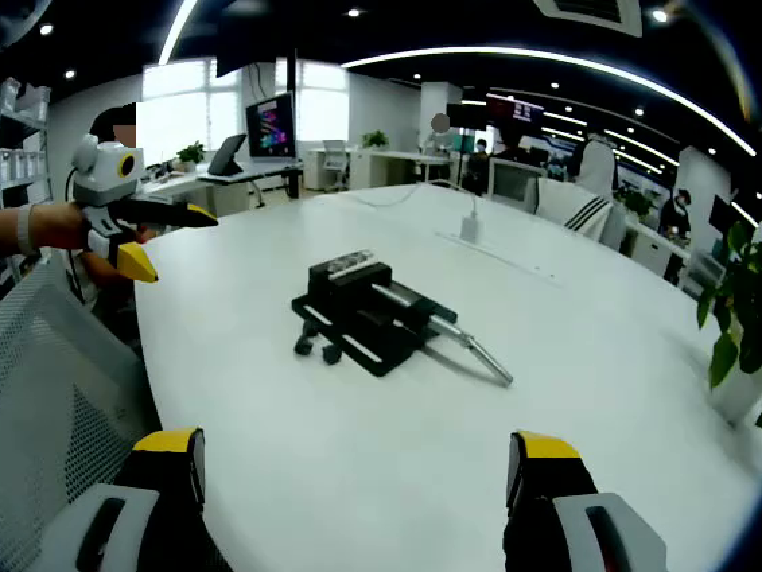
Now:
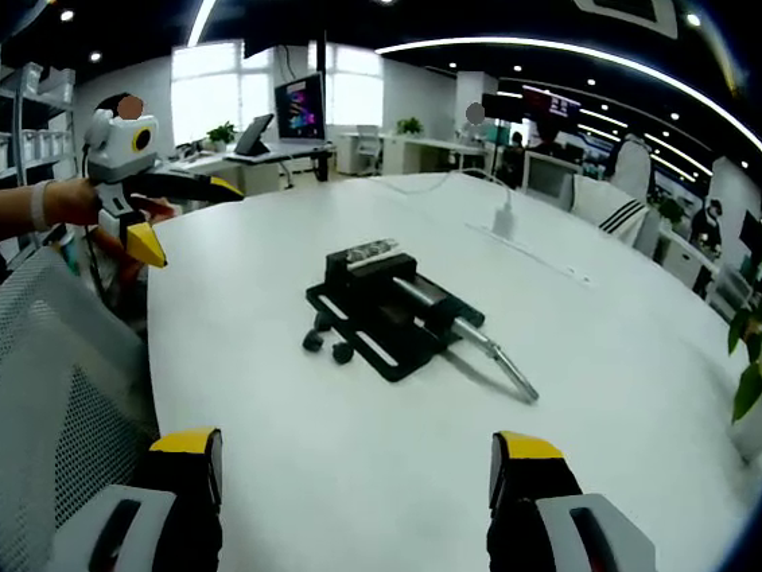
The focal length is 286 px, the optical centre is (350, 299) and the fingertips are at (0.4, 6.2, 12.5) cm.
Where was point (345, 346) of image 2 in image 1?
[333, 348]
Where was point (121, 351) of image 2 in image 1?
[119, 366]
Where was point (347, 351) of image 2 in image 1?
[336, 353]
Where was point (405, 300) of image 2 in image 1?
[384, 304]
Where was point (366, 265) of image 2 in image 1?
[346, 275]
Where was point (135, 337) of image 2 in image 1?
[130, 351]
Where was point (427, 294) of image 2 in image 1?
[403, 297]
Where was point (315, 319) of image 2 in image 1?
[303, 327]
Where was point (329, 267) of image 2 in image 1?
[312, 278]
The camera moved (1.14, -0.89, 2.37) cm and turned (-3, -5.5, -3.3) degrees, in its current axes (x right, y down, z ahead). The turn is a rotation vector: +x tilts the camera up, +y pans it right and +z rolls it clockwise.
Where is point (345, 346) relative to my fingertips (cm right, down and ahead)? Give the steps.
In image 1: (333, 348)
Lens distortion: small
Corrected for the turn = (333, 348) rotated by (3, 5.5, 3.3) degrees = (358, 332)
Parallax in y = 332 - 346 = -14 px
Pixels from centre = 332 - 299 = 33 px
Depth = (focal length * move down - pixels from centre * move ahead) / parallax = (286 * (-0.89) - 33 * 2.37) / (-14) = (-254.54 - 78.21) / (-14) = -332.75 / (-14) = 23.8 cm
Right of the camera = (x - centre x) * depth / focal length = (345 - 350) * 23.8 / 286 = -0.4 cm
Down from the camera = (y - centre y) * depth / focal length = (346 - 299) * 23.8 / 286 = 3.9 cm
From the fingertips = (right, down, depth) - fingertips = (-0.4, 3.9, 23.8) - (0.4, 6.2, 12.5) = (-0.8, -2.3, 11.3) cm
Would the fingertips close on that exact spot? no
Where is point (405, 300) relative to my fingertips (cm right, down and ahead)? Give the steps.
In image 1: (384, 304)
Lens distortion: small
Corrected for the turn = (384, 304) rotated by (3, 5.5, 3.3) degrees = (412, 292)
Parallax in y = 292 - 300 = -8 px, too small to triangulate
Depth: about 26.6 cm
Right of the camera = (x - centre x) * depth / focal length = (405 - 350) * 26.6 / 286 = 5.1 cm
Down from the camera = (y - centre y) * depth / focal length = (300 - 299) * 26.6 / 286 = 0.1 cm
From the fingertips = (right, down, depth) - fingertips = (5.1, 0.1, 26.6) - (0.4, 6.2, 12.5) = (4.7, -6.1, 14.1) cm
Would the fingertips close on that exact spot? no
